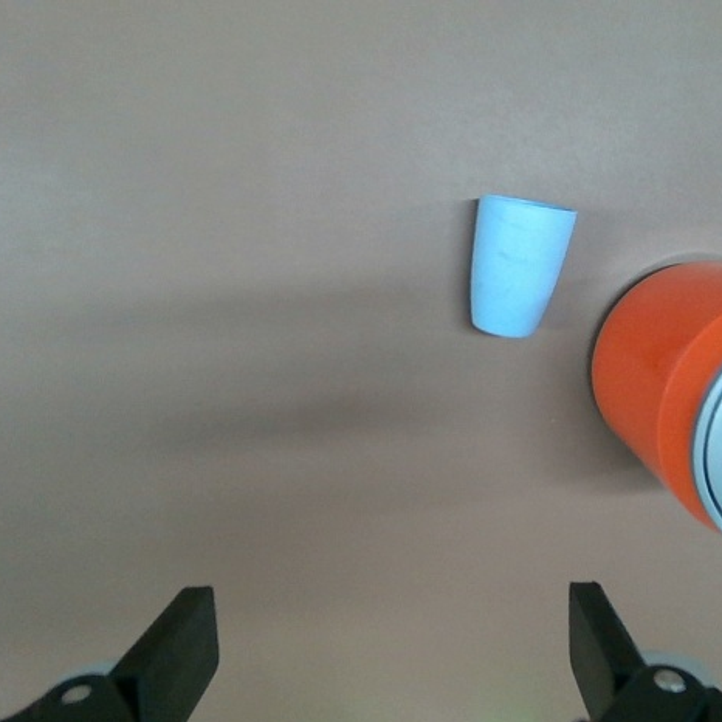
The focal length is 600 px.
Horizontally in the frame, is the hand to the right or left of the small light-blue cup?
left
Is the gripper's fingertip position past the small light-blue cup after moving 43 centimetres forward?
yes
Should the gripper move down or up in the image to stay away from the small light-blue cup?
down
